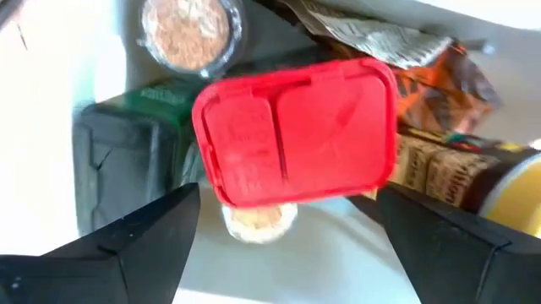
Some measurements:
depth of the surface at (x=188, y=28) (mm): 97
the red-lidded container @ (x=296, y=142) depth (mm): 90
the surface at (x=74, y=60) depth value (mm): 158
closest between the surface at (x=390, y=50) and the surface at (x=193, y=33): surface at (x=193, y=33)
